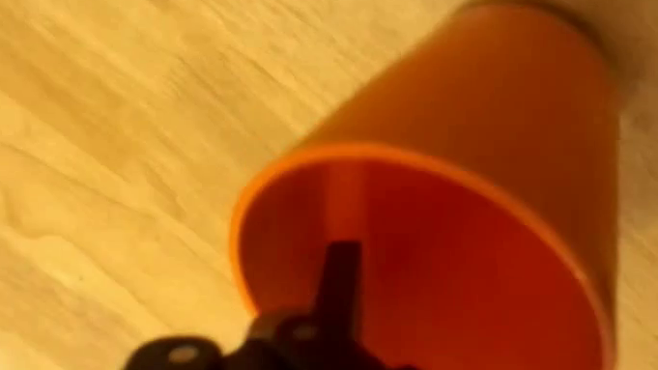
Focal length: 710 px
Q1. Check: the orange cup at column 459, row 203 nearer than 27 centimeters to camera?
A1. yes

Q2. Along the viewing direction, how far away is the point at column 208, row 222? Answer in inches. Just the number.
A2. 11.0

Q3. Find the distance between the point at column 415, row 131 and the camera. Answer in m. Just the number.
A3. 0.119

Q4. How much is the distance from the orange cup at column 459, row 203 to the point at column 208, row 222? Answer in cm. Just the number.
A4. 12.1

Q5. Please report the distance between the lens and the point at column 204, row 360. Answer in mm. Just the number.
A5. 110

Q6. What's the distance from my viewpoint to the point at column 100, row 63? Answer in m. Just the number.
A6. 0.253

